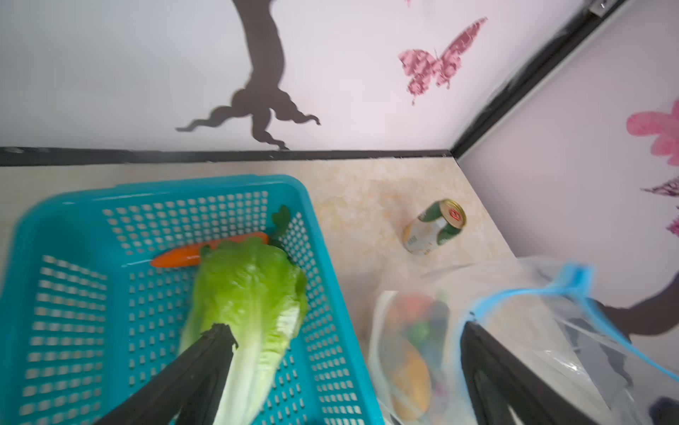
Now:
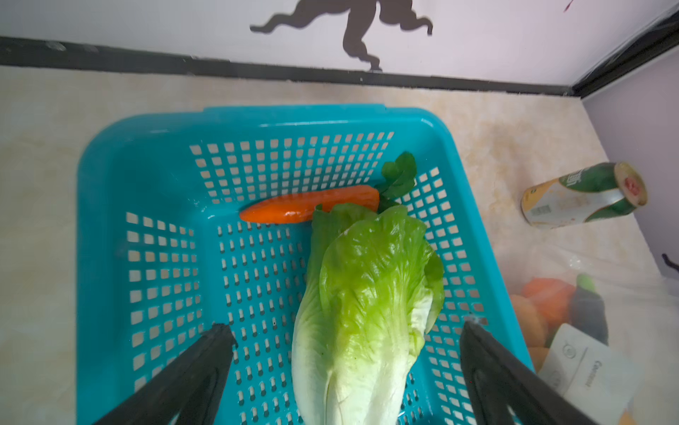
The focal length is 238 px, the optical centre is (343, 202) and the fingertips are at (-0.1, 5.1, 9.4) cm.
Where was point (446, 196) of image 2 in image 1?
[305, 231]
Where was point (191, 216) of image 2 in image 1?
[106, 265]
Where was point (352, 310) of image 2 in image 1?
[211, 311]
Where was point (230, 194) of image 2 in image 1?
[141, 246]
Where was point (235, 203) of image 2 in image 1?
[147, 253]
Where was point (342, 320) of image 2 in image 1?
[203, 319]
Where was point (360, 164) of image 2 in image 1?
[251, 215]
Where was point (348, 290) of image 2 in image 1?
[209, 298]
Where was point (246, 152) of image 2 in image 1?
[148, 211]
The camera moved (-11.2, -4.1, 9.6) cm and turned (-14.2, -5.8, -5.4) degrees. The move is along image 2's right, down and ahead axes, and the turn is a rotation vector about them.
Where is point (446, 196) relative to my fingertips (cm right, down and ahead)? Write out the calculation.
Same point in image 1: (305, 231)
Lens distortion: small
Corrected for the turn = (305, 231) rotated by (14.2, 5.8, 5.4) degrees = (330, 169)
Parallax in x = 330 - 446 = -116 px
Pixels from centre = 330 - 343 = -13 px
Depth = (focal length * move right - pixels from centre * move ahead) / parallax = (238 * (-11.2) - (-13) * 9.6) / (-116) = (-2665.6 - (-124.8)) / (-116) = -2540.8 / (-116) = 21.9 cm
Right of the camera = (x - centre x) * depth / focal length = (446 - 343) * 21.9 / 238 = 9.5 cm
Down from the camera = (y - centre y) * depth / focal length = (196 - 202) * 21.9 / 238 = -0.6 cm
Offset = (right, down, depth) - fingertips = (9.5, -0.6, 21.9) - (-0.1, 5.1, 9.4) = (9.6, -5.7, 12.5) cm
If I closed now, would that point be between the fingertips? no
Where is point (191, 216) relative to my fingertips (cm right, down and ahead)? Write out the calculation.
Same point in image 1: (106, 265)
Lens distortion: small
Corrected for the turn = (106, 265) rotated by (14.2, 5.8, 5.4) degrees = (152, 183)
Parallax in x = 152 - 191 = -39 px
Pixels from centre = 152 - 343 = -191 px
Depth = (focal length * move right - pixels from centre * move ahead) / parallax = (238 * (-11.2) - (-191) * 9.6) / (-39) = (-2665.6 - (-1833.6)) / (-39) = -832 / (-39) = 21.3 cm
Right of the camera = (x - centre x) * depth / focal length = (191 - 343) * 21.3 / 238 = -13.6 cm
Down from the camera = (y - centre y) * depth / focal length = (216 - 202) * 21.3 / 238 = 1.3 cm
Offset = (right, down, depth) - fingertips = (-13.6, 1.3, 21.3) - (-0.1, 5.1, 9.4) = (-13.5, -3.8, 11.9) cm
If I closed now, would that point be between the fingertips? no
